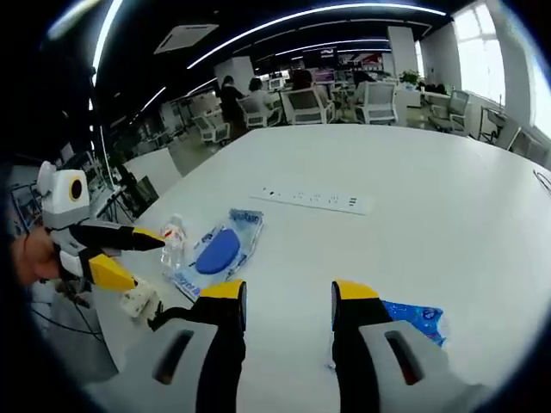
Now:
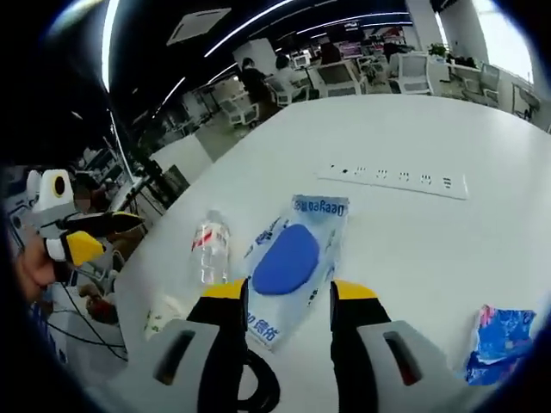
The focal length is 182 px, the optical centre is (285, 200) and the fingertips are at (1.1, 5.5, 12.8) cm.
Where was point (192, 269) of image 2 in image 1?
[155, 254]
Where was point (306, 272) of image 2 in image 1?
[228, 259]
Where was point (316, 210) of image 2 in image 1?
[241, 219]
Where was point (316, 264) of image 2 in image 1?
[235, 255]
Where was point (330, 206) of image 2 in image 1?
[250, 217]
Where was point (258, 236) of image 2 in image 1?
[203, 236]
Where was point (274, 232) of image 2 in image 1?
[213, 234]
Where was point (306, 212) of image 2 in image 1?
[235, 221]
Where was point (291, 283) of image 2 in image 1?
[218, 266]
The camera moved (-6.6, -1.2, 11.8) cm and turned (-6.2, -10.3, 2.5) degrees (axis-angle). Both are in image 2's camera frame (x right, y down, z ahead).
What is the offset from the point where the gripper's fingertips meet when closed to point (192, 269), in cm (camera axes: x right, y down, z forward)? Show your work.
Match in image 1: (155, 254)
Lens distortion: too large to triangulate
Depth by eye ≈ 22.6 cm
Right of the camera ≈ -13.5 cm
Down from the camera ≈ 10.1 cm
From the fingertips = (right, down, depth) − fingertips = (-13.5, 10.1, 22.6) − (1.1, 5.5, 12.8) = (-14.6, 4.6, 9.8) cm
Between the fingers? no
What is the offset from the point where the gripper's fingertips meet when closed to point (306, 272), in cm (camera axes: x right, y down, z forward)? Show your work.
Match in image 1: (228, 259)
Lens distortion: too large to triangulate
Depth by eye ≈ 20.6 cm
Right of the camera ≈ 2.5 cm
Down from the camera ≈ 8.7 cm
From the fingertips = (right, down, depth) − fingertips = (2.5, 8.7, 20.6) − (1.1, 5.5, 12.8) = (1.4, 3.2, 7.8) cm
Between the fingers? no
